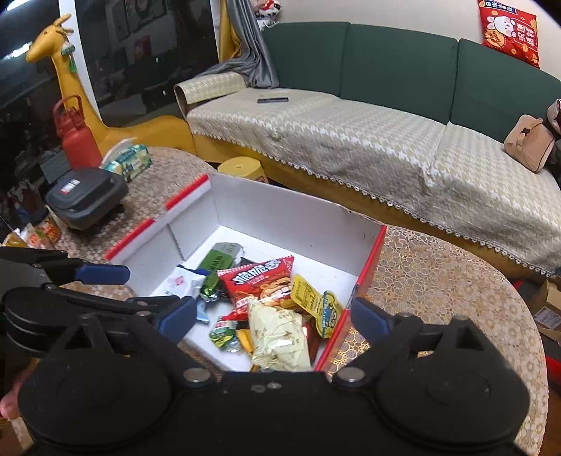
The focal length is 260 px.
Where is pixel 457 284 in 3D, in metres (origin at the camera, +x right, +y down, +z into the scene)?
(0.276, 0.070, 0.323)

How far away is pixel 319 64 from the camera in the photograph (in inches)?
49.74

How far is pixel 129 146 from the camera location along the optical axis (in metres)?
0.637

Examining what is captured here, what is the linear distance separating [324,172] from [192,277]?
2.598 ft

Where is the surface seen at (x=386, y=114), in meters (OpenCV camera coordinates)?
(0.519, -0.580, 1.040)

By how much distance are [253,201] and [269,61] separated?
1443 mm

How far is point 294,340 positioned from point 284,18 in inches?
77.72

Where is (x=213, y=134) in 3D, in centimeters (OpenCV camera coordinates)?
(-32.6, -54.3, 126.1)

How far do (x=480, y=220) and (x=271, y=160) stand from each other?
0.879 metres

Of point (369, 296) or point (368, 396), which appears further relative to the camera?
point (369, 296)

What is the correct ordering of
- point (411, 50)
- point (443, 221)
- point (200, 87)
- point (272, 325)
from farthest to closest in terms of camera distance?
1. point (200, 87)
2. point (411, 50)
3. point (443, 221)
4. point (272, 325)

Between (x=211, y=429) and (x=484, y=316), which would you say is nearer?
(x=211, y=429)

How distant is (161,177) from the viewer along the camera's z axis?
63.1 cm

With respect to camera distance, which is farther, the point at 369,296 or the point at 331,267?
the point at 331,267

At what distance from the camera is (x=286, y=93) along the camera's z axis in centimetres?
134.2

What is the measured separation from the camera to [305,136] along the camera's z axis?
0.934 meters

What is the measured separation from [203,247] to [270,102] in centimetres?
107.9

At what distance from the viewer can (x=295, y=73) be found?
4.526 feet

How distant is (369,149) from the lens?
801 millimetres

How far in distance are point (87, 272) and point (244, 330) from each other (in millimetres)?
175

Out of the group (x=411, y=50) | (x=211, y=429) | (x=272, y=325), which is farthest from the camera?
(x=411, y=50)

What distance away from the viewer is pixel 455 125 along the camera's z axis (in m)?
0.950

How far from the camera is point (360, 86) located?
3.918 ft
